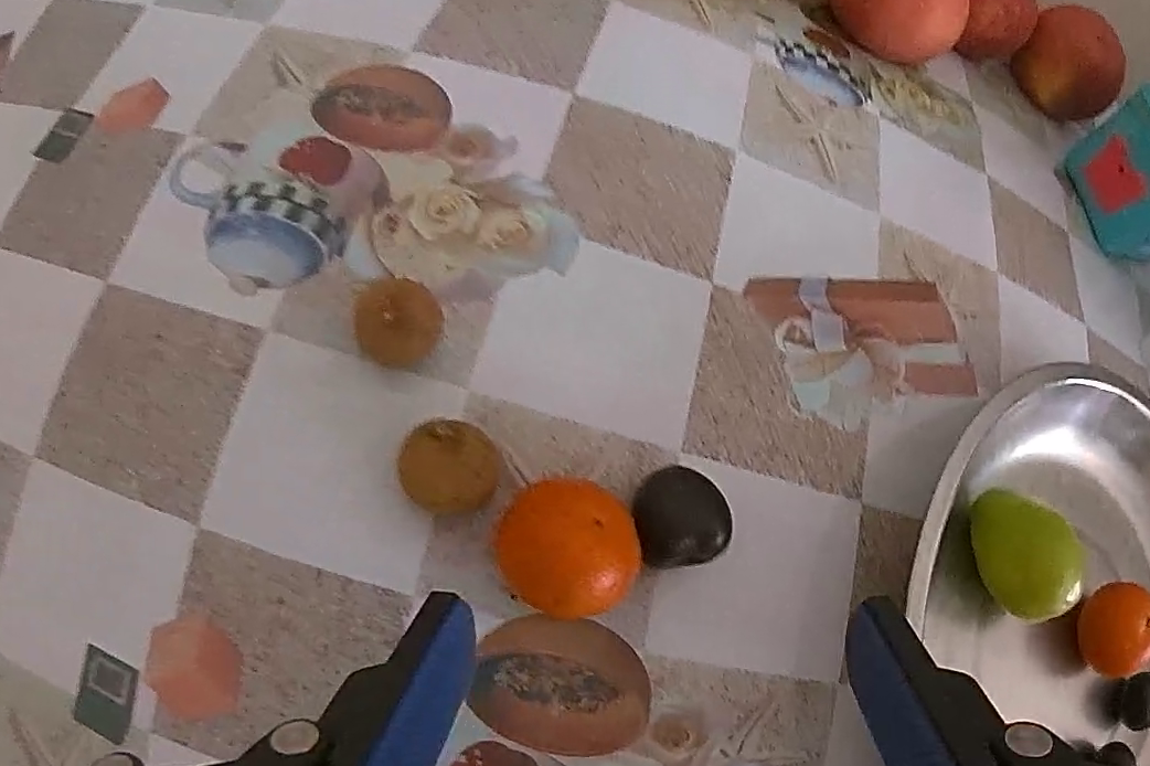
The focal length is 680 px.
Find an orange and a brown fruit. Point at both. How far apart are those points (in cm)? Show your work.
Orange: at (565, 540), depth ≈ 16.1 cm
Brown fruit: at (449, 465), depth ≈ 16.4 cm
Difference across the image ≈ 3.5 cm
Depth difference = 16.4 − 16.1 = 0.3 cm
Total distance = √(difference across the image² + depth difference²) = √(3.5² + 0.3²) = 3.5 cm
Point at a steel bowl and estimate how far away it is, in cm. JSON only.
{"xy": [1068, 435], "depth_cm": 25.3}
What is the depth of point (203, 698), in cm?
14.4
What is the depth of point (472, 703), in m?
0.17
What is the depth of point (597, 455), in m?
0.20
